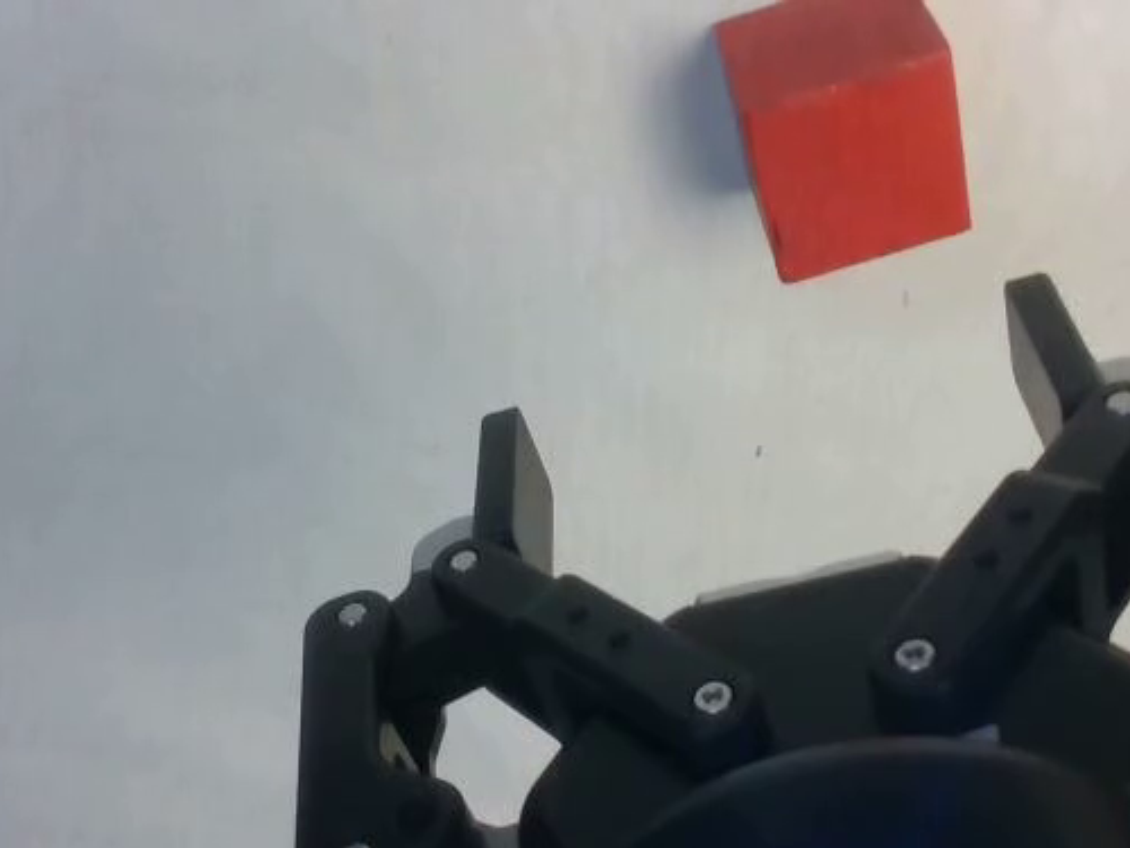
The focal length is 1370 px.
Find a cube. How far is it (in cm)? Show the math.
Position in the image: (841, 132)
Edge pixels: (746, 152), (956, 99)
Span in the image = √((956 - 746)² + (152 - 99)²) = 217 px
True span ≈ 4.9 cm
Distance = focal length · true span / span in the image = 1370 · 4.9 / 217 = 30.9 cm
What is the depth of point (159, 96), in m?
0.36
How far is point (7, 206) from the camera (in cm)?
37.6
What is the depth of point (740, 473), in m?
0.46
